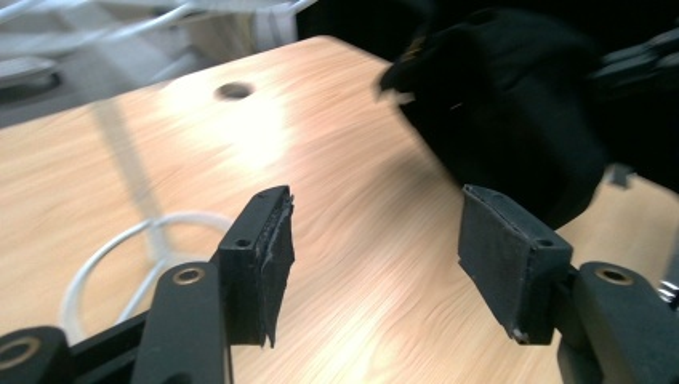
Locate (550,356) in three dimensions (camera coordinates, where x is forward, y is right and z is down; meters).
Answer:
(0.244, 0.150, 0.117)

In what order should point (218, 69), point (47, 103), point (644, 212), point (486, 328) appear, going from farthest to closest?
point (47, 103) → point (218, 69) → point (644, 212) → point (486, 328)

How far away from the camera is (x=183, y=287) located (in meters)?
0.062

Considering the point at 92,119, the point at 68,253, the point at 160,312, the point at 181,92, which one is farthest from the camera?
the point at 181,92

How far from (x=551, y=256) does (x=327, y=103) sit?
0.434 meters

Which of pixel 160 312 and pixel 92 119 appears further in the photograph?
pixel 92 119

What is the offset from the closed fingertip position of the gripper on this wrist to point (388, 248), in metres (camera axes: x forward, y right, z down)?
(0.192, 0.034, 0.044)

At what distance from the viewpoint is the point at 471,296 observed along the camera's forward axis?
0.902 ft

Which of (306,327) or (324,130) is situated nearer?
(306,327)

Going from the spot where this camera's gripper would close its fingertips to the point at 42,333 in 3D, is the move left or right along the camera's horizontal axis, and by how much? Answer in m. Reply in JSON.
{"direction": "left", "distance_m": 0.055}

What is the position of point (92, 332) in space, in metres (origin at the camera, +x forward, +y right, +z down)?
(0.236, -0.169, 0.097)

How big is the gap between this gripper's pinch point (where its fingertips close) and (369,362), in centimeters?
16.4

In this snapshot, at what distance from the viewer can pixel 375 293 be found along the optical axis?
0.272 meters

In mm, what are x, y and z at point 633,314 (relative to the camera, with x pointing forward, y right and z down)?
(54, 46, 19)

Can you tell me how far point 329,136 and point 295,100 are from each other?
0.312 feet

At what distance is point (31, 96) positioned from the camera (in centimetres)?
138.8

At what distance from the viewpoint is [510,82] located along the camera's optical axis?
0.225 metres

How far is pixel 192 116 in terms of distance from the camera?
43.2 centimetres

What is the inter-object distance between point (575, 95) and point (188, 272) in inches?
10.23

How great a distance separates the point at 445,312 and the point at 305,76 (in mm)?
401

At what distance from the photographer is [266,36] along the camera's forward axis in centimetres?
164.4

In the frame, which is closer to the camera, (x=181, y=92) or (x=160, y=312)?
(x=160, y=312)

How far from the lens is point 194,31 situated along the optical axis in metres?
1.659

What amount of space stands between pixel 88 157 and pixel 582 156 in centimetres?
44.2

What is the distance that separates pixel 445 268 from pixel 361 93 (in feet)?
0.976

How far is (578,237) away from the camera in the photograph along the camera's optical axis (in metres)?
0.327

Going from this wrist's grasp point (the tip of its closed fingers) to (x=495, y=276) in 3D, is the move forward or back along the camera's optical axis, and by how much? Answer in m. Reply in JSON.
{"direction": "back", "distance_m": 0.031}
